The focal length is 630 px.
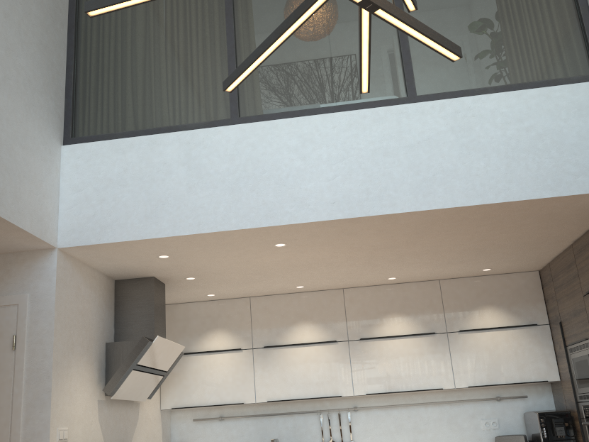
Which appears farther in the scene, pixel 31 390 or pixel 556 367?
pixel 556 367

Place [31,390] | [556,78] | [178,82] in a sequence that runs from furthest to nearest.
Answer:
[178,82] > [556,78] > [31,390]

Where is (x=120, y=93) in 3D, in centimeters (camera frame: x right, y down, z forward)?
(-117, -86, 422)

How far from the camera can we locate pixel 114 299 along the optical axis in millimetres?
4747

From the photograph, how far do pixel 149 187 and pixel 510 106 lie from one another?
2.27 m

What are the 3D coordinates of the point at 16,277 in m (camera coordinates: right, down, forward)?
(-1.73, 0.35, 3.85)

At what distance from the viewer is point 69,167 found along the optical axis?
13.3 feet

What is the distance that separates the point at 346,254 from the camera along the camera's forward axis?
4.56m

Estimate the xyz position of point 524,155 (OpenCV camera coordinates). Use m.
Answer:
(1.35, -0.38, 3.75)

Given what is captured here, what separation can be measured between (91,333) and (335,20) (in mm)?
2682

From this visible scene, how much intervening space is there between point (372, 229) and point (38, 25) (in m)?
2.48

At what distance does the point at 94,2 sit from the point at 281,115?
106 inches

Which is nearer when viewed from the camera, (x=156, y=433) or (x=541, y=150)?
(x=541, y=150)

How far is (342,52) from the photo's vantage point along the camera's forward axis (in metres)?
4.14

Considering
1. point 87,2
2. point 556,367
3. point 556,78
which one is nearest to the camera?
point 87,2

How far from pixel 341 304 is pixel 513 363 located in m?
1.54

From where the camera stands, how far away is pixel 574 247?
15.4 feet

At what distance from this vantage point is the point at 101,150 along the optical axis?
406cm

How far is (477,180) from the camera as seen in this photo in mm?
3734

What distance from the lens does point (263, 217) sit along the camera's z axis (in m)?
3.80

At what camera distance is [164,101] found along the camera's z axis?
4.17 metres

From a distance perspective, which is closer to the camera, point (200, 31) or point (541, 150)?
point (541, 150)

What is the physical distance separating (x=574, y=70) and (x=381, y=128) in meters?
1.24
